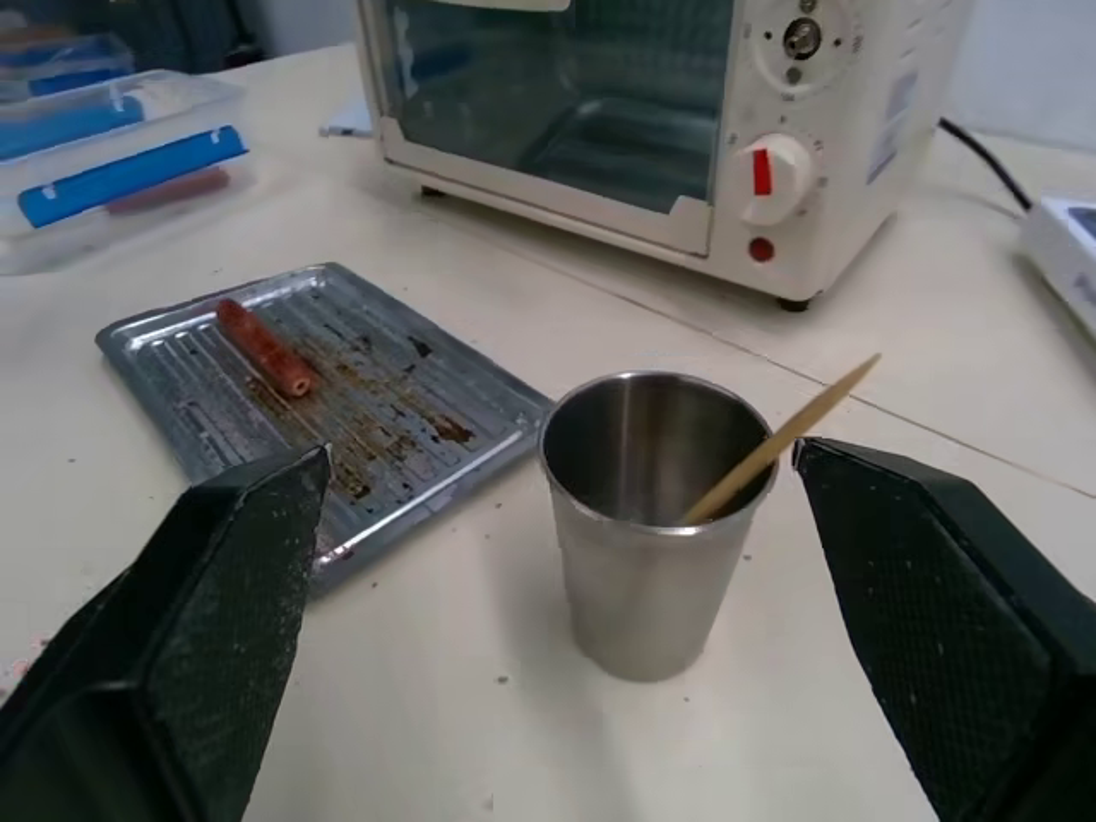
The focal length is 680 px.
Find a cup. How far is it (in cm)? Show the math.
Location: (637, 444)
Endpoints: (641, 371), (695, 657)
Span in pixels = √((695 - 641)² + (657 - 371)²) = 291 px
Actual span ≈ 9.0 cm
Distance from the camera = focal length · actual span / span in pixels = 680 · 9.0 / 291 = 21.0 cm
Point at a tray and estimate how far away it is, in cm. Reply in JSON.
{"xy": [420, 418], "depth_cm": 30.4}
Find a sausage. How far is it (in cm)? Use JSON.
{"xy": [291, 375], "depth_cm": 32.0}
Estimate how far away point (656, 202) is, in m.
0.38
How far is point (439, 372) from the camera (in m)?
0.33
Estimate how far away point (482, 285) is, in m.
0.42
